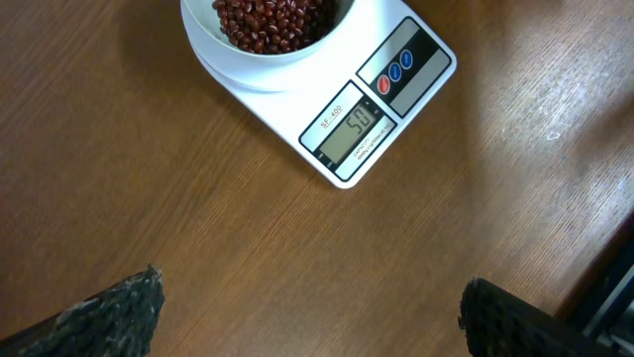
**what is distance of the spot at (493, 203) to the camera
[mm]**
290 mm.

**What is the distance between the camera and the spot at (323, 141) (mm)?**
269 mm.

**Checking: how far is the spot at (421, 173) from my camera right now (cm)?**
29.0 cm.

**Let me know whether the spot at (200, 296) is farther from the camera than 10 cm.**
Yes.

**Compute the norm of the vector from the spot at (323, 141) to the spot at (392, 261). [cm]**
12.4 cm.

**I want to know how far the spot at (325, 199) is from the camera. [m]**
0.289 m.

